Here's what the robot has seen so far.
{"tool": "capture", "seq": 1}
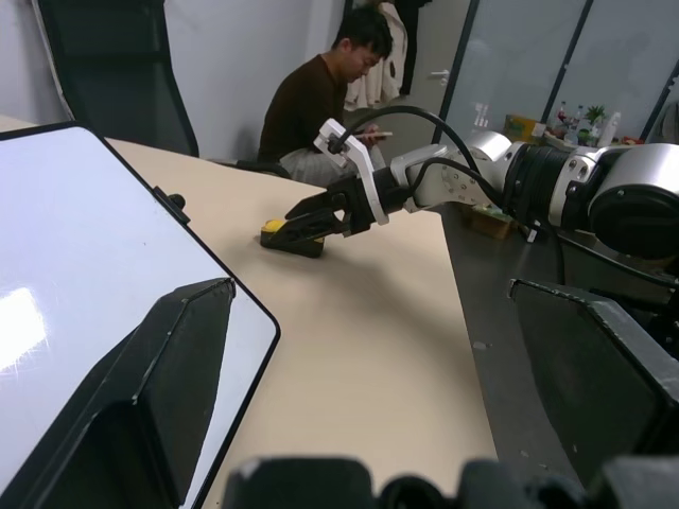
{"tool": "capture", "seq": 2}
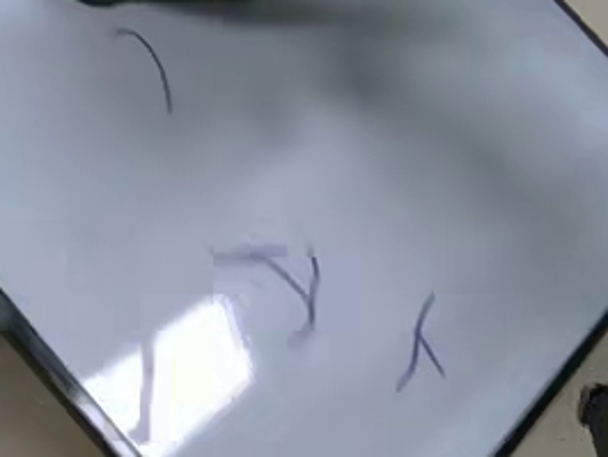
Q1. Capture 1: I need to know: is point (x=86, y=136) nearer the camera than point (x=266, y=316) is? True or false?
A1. true

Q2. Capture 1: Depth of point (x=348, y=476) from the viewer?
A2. 5.1 centimeters

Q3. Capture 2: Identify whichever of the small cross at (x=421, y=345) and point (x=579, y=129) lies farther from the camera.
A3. point (x=579, y=129)

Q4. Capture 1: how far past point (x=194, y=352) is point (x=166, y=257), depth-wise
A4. 22.4 centimeters

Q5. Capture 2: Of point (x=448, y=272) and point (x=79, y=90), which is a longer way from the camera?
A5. point (x=448, y=272)

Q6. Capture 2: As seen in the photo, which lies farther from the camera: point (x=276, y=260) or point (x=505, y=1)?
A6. point (x=505, y=1)

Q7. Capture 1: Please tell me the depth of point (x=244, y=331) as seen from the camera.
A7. 32.0 centimeters

